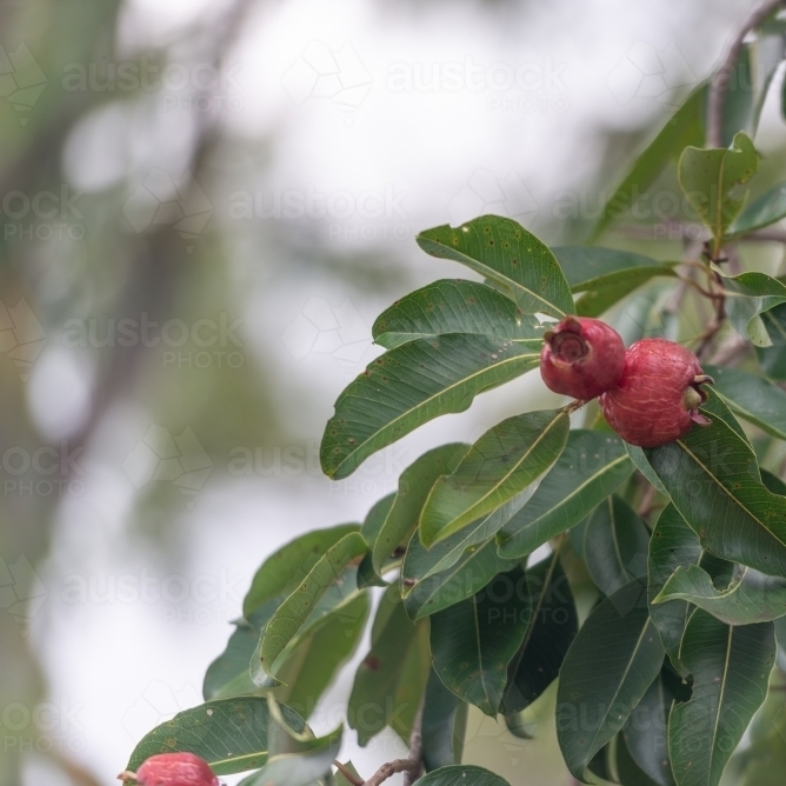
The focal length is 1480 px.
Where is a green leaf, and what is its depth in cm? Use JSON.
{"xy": [415, 392], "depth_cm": 46.7}
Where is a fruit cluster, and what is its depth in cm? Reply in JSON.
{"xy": [626, 379], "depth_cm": 45.7}
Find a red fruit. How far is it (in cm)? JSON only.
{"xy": [655, 394], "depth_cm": 45.5}
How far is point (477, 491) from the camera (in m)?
0.460
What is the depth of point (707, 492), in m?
0.464
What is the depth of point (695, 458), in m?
0.467
